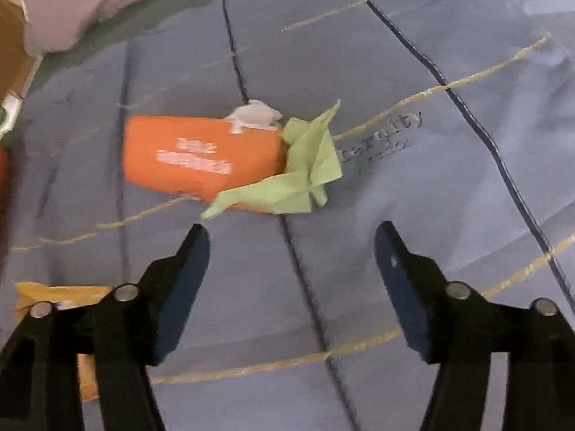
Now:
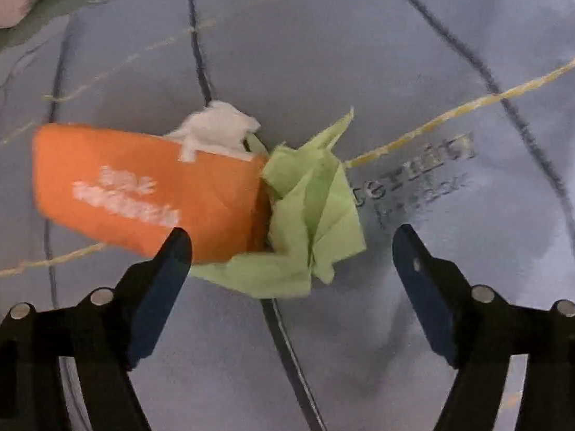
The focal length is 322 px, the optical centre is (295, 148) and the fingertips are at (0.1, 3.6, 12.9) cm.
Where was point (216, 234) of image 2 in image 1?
[254, 174]
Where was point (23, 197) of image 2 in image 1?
[95, 179]
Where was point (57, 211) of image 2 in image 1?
[141, 174]
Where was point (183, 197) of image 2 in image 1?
[234, 154]
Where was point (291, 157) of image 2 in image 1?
[298, 123]
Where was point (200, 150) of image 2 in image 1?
[245, 126]
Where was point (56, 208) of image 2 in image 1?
[141, 172]
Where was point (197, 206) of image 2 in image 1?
[243, 159]
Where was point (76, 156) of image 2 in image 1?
[159, 134]
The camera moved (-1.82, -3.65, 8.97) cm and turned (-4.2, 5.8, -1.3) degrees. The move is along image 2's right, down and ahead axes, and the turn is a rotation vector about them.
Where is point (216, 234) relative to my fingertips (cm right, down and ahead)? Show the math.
Same point in image 1: (254, 174)
Lens distortion: small
Without the rotation = (254, 174) rotated by (4.2, -5.8, 1.3) degrees = (220, 149)
Parallax in y = 149 - 234 = -85 px
Pixels from centre = 149 - 148 = 1 px
Depth = (focal length * move down - pixels from centre * move ahead) / parallax = (322 * (-3.65) - 1 * 8.97) / (-85) = (-1175.3 - 8.97) / (-85) = -1184.27 / (-85) = 13.9 cm
Right of the camera ~ -3.6 cm
Down from the camera ~ 3.9 cm
Offset = (right, down, depth) - fingertips = (-3.6, 3.9, 13.9) - (0.1, 3.6, 12.9) = (-3.7, 0.3, 1.0) cm
Between the fingers? maybe
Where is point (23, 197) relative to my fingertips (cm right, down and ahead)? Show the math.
Same point in image 1: (95, 179)
Lens distortion: too large to triangulate
Estimated depth ~ 21.1 cm
Right of the camera ~ -24.8 cm
Down from the camera ~ 4.5 cm
Offset = (right, down, depth) - fingertips = (-24.8, 4.5, 21.1) - (0.1, 3.6, 12.9) = (-24.9, 0.9, 8.2) cm
Between the fingers? no
